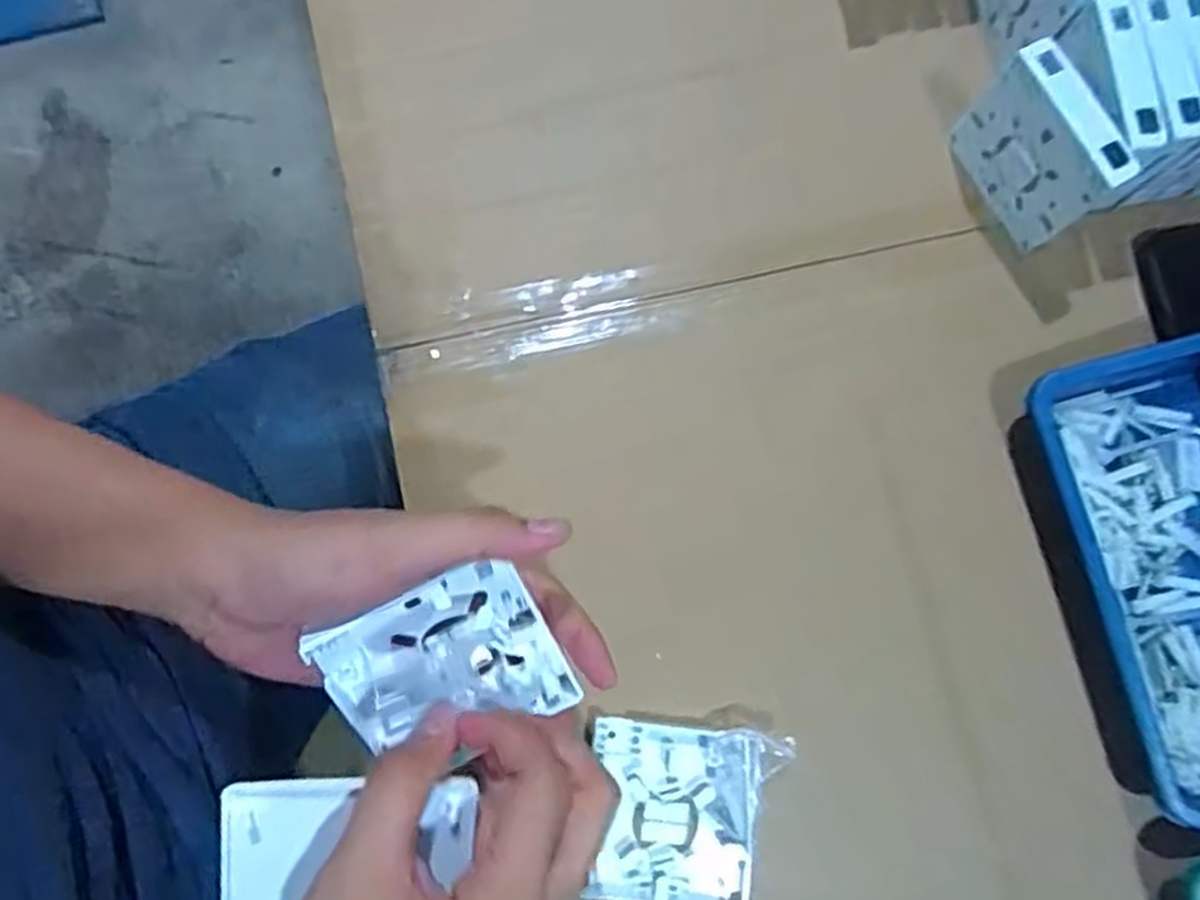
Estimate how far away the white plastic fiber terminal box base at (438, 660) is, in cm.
35.4
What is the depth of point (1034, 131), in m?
0.457
